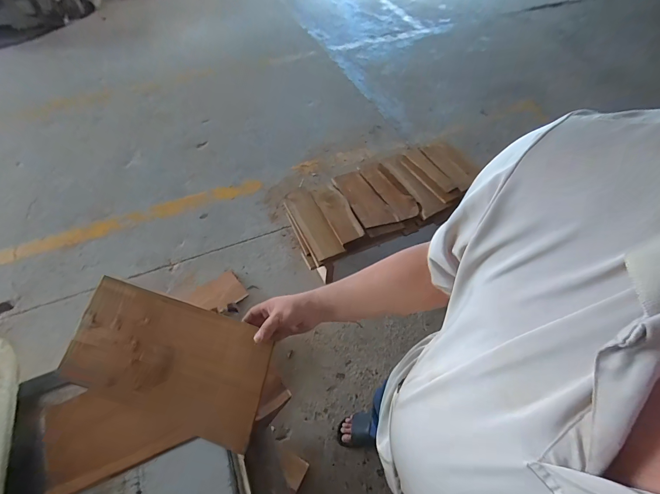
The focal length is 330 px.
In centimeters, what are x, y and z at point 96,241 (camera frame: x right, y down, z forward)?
(-129.3, -3.0, 181.2)

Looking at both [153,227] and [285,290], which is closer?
[285,290]

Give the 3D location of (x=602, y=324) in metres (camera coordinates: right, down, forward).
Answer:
(0.165, 0.047, 0.197)

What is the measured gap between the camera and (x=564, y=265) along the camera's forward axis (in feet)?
0.700

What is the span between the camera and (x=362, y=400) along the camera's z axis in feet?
4.457

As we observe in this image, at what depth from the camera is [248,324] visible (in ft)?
1.983

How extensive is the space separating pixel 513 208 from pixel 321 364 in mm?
1327

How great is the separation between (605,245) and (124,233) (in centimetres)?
214.9

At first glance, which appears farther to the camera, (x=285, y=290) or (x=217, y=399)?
(x=285, y=290)

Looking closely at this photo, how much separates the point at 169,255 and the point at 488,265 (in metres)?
2.003

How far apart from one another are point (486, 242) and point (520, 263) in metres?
0.029

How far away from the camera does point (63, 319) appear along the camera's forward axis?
1663 mm

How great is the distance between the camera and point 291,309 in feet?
1.844

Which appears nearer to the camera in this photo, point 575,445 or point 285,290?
point 575,445

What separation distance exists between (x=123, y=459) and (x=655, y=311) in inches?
28.93

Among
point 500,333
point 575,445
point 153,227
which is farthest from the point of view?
point 153,227

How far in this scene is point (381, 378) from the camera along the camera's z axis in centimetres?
140.6

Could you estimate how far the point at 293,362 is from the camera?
1.424m

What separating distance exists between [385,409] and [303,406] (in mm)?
907

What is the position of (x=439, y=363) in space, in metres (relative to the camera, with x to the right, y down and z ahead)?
(0.118, 0.125, 0.349)

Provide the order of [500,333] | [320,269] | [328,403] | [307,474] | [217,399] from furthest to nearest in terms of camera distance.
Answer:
[320,269]
[328,403]
[307,474]
[217,399]
[500,333]

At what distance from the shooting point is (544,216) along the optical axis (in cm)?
21.7

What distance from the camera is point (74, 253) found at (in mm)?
1772
